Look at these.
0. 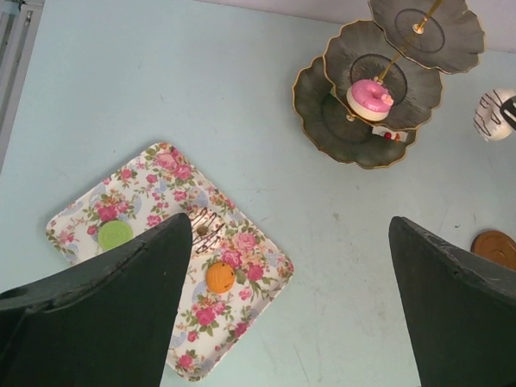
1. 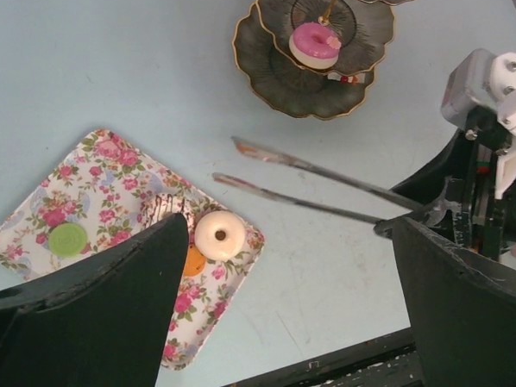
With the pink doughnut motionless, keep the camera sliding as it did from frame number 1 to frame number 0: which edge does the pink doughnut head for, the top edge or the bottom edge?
the bottom edge

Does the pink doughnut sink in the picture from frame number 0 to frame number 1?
no

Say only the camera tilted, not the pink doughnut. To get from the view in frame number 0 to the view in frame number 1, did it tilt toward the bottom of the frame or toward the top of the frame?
toward the bottom of the frame

